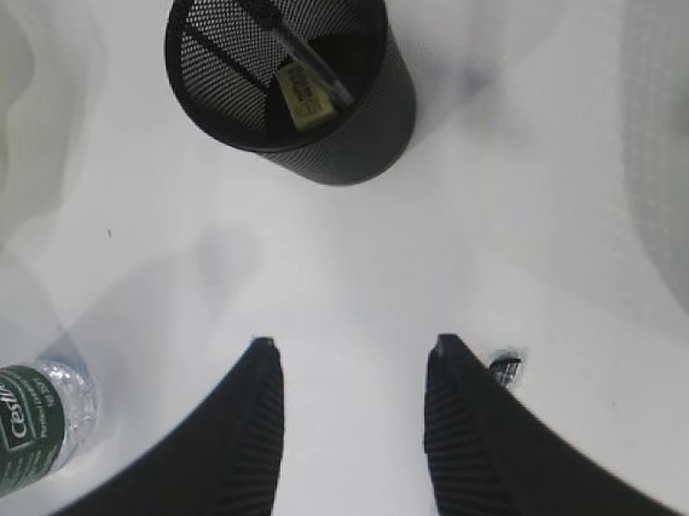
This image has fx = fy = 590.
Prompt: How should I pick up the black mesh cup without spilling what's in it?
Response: Keep it upright, gripping its sides

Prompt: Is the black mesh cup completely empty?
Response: No, there are a few items inside it.

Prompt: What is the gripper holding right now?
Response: Nothing, its jaws are open

Prompt: Estimate depth: the yellowish eraser at [305, 96]. In inches, please. Round it. Say it as you would aloud.
Response: twelve inches

Prompt: What distance separates point [360, 62] from the camera? In inches, please. Round it. Say it as you would aloud.
Response: twelve inches

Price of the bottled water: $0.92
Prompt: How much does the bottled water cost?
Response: The bottled water costs $0.92.

Prompt: For this image, determine the depth of point [556, 349]. In inches, please. Round it. Say it as you would aloud.
Response: eleven inches

Prompt: If I'm looking through this camera, how far away is point [595, 255]? In inches, please. Round it. Say it as you would aloud.
Response: eleven inches

